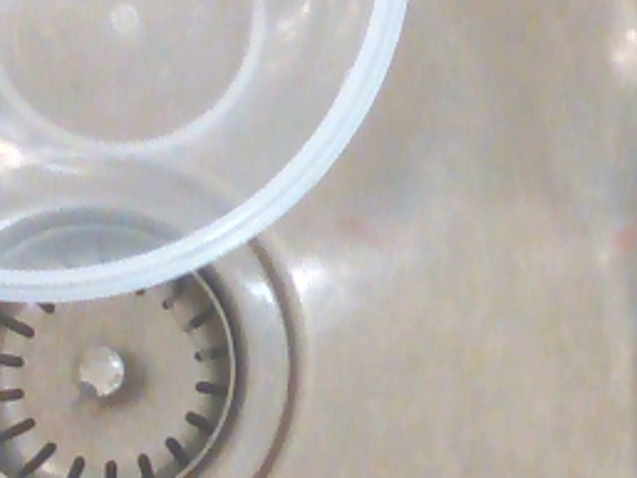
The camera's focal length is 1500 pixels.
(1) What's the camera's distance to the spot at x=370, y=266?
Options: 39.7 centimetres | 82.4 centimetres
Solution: 39.7 centimetres
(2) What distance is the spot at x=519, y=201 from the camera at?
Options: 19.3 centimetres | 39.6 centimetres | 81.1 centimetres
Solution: 39.6 centimetres
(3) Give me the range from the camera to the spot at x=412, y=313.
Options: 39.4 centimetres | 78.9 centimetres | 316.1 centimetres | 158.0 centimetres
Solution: 39.4 centimetres
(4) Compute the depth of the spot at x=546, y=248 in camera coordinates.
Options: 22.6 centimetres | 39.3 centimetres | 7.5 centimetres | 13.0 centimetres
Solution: 39.3 centimetres
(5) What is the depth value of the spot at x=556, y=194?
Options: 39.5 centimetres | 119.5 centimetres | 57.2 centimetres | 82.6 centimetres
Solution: 39.5 centimetres
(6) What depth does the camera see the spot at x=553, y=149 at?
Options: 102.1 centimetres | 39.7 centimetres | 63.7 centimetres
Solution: 39.7 centimetres
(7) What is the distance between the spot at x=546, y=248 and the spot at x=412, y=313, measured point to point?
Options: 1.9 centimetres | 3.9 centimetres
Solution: 3.9 centimetres
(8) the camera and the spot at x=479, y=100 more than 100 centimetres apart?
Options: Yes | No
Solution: No
